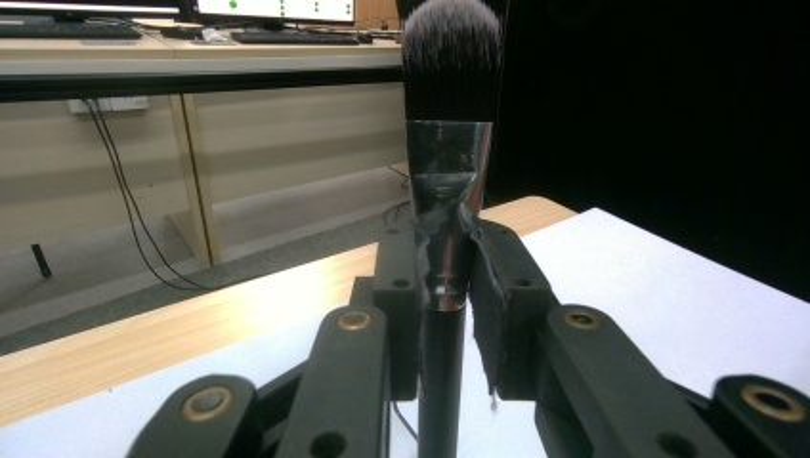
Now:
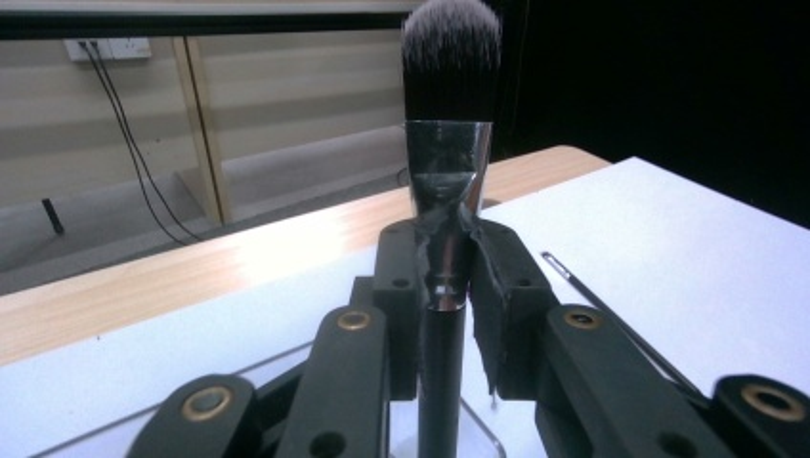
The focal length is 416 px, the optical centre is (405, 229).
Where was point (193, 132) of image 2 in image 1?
[186, 177]
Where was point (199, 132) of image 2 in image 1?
[191, 177]
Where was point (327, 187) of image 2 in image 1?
[316, 227]
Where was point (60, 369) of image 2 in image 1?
[77, 420]
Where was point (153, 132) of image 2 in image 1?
[146, 178]
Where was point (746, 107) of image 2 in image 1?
[701, 155]
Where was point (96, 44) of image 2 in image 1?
[97, 99]
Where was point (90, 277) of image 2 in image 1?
[98, 331]
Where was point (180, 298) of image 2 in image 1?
[182, 350]
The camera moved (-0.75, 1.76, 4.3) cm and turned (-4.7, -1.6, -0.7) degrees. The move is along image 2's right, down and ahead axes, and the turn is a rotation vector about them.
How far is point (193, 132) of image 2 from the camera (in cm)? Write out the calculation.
Same point in image 1: (186, 177)
Lens distortion: small
Corrected for the turn = (186, 177) rotated by (4.7, 1.6, 0.7) degrees = (199, 140)
Disparity in y = 140 − 132 = 8 px, too small to triangulate
Depth ≈ 124.6 cm
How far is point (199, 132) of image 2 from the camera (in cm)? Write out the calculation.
Same point in image 1: (191, 177)
Lens distortion: small
Corrected for the turn = (191, 177) rotated by (4.7, 1.6, 0.7) degrees = (203, 140)
Disparity in y = 140 − 132 = 8 px, too small to triangulate
Depth ≈ 125.7 cm
